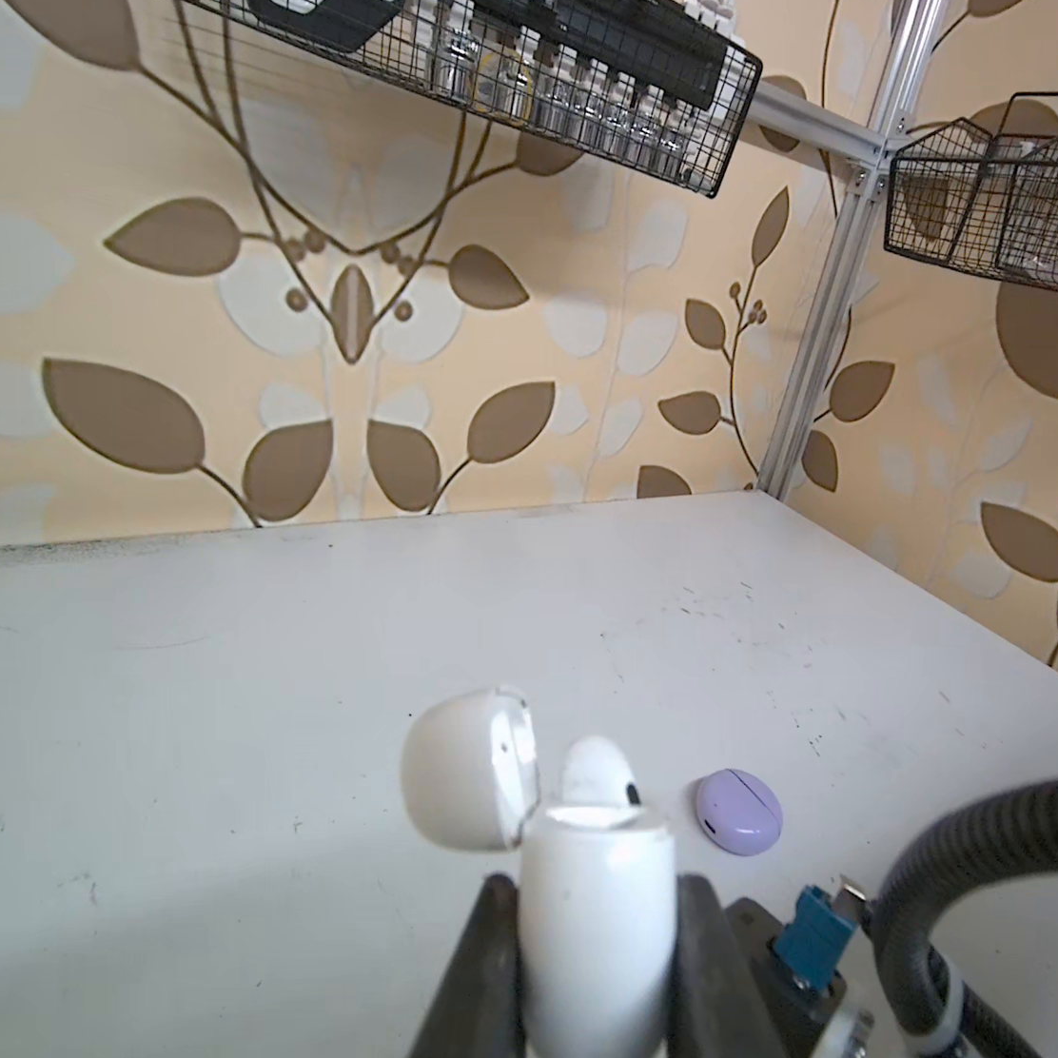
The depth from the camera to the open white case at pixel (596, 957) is 7 centimetres.
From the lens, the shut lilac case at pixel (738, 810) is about 36 centimetres away.
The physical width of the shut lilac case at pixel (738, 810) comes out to 5 centimetres.
